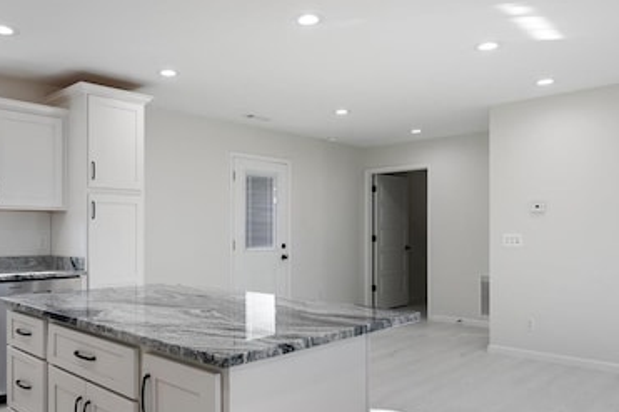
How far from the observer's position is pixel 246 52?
3779 mm

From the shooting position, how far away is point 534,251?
526 cm

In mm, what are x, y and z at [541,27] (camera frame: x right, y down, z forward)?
(1404, -1089, 3518)

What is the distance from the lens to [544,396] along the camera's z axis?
13.2ft

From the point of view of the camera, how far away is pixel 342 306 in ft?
6.92

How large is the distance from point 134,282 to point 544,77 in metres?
3.79

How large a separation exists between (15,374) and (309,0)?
2.43 metres

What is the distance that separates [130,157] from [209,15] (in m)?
1.65

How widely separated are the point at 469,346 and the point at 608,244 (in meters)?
1.66

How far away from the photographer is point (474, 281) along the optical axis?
695 centimetres

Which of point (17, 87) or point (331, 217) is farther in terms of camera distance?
point (331, 217)

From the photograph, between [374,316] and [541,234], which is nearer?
[374,316]

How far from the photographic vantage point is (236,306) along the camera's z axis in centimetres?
215

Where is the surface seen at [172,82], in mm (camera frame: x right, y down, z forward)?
(-1183, -1053, 4468)

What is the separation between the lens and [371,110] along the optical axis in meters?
5.67

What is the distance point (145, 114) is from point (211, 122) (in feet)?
2.82

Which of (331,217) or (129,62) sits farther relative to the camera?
(331,217)

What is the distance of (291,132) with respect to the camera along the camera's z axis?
6813mm

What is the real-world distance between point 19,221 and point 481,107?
452cm

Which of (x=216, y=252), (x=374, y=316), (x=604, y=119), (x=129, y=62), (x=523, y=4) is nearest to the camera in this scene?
(x=374, y=316)

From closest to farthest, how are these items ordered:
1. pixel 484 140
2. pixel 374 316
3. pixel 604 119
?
pixel 374 316 < pixel 604 119 < pixel 484 140

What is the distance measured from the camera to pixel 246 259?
6217 millimetres

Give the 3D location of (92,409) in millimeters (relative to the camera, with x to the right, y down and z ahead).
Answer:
(-765, 718, 1738)
